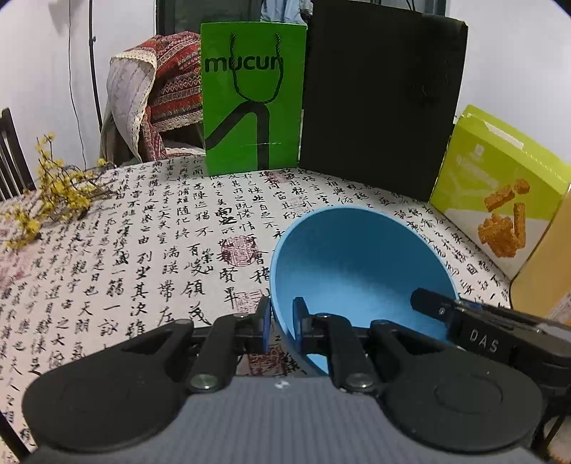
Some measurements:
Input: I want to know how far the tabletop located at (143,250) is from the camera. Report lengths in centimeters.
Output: Approximately 32.2 cm.
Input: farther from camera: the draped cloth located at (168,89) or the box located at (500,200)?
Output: The draped cloth is the farther one.
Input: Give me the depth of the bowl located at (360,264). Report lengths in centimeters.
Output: Close to 24.1 cm.
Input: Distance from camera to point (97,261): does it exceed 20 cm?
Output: yes
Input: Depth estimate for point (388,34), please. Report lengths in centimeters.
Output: Approximately 31.2 cm.
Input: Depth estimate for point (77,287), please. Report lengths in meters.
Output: The camera is 0.262 m from point (77,287).
